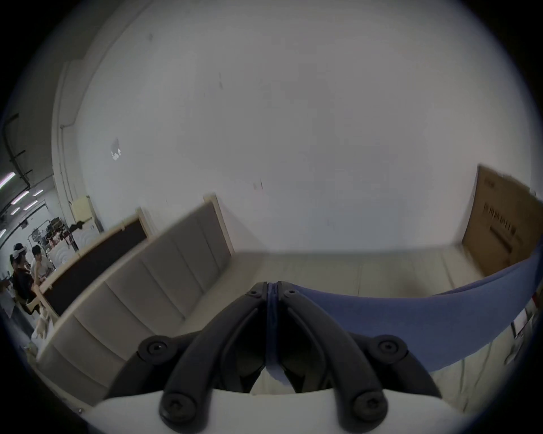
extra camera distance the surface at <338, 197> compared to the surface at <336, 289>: 4.0 inches.
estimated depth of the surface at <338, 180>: 25.0 inches.
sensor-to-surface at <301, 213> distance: 29.7 inches.
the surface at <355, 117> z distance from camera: 19.5 inches.
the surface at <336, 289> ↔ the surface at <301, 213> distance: 14.8 inches.
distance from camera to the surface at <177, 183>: 34.9 inches.
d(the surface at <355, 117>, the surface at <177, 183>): 40.1 inches.
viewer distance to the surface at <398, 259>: 23.5 inches.
